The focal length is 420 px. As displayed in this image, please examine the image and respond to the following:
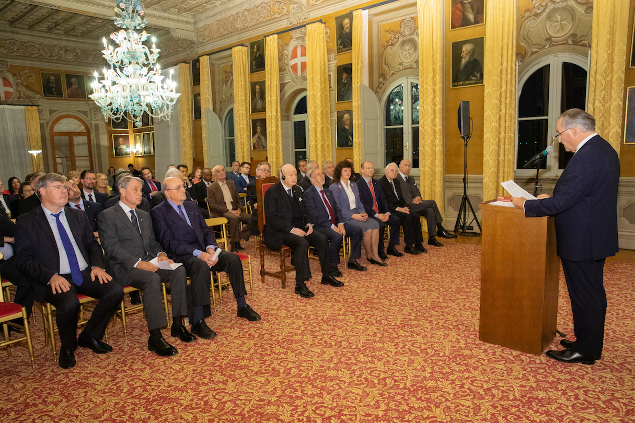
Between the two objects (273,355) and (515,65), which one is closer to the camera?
(273,355)

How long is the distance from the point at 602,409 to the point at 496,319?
92 cm

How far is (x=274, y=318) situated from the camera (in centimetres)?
414

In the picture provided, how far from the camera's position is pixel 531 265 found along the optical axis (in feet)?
10.1

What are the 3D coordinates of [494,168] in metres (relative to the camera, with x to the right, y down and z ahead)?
(3.04, -0.74, 7.24)

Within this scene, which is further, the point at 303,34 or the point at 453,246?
the point at 303,34

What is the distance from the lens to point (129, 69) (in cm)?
760

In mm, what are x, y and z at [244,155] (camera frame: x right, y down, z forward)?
(-1997, -1530, 11602)

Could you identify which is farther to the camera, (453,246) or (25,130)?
(25,130)

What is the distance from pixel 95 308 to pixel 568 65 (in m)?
7.63

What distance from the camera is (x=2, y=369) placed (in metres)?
3.25

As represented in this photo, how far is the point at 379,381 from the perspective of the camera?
115 inches

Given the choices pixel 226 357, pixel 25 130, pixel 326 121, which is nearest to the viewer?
pixel 226 357

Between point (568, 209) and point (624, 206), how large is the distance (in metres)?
4.67

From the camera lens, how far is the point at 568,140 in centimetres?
296

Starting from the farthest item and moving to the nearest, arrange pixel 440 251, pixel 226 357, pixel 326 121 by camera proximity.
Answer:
pixel 326 121, pixel 440 251, pixel 226 357

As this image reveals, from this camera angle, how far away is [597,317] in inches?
115

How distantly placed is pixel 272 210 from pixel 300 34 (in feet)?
21.3

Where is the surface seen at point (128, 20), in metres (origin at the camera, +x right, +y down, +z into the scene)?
(-3.22, -3.26, 7.20)

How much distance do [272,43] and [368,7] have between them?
281 centimetres

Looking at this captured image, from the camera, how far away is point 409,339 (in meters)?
3.58

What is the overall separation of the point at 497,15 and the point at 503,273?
5534mm

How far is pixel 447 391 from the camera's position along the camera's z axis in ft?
9.08
